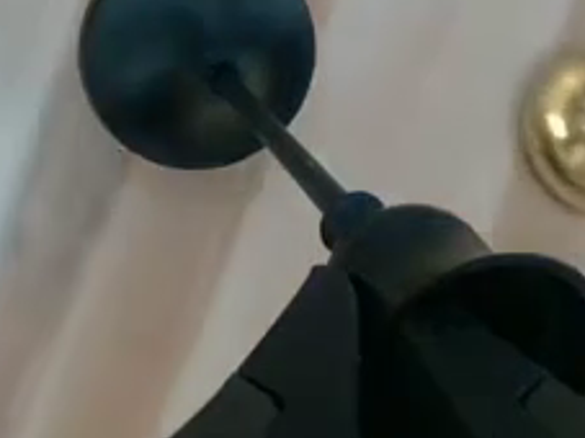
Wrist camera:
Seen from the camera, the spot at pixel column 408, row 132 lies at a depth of 32.3 cm.
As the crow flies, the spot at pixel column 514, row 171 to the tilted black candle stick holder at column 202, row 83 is 19.2 cm.
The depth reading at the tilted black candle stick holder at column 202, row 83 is 17.3 cm.
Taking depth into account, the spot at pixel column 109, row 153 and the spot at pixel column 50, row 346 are 7.1 cm apart.
